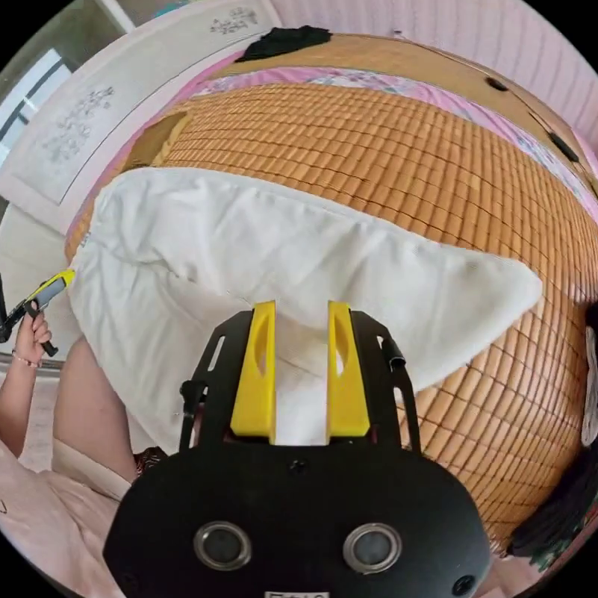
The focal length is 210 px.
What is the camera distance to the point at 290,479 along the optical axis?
40 mm

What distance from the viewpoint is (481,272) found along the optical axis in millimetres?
191

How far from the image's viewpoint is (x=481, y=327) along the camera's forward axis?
6.85 inches

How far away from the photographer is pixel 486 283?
0.611 ft

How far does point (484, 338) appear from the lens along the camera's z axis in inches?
6.82

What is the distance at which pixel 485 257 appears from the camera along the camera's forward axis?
0.19m
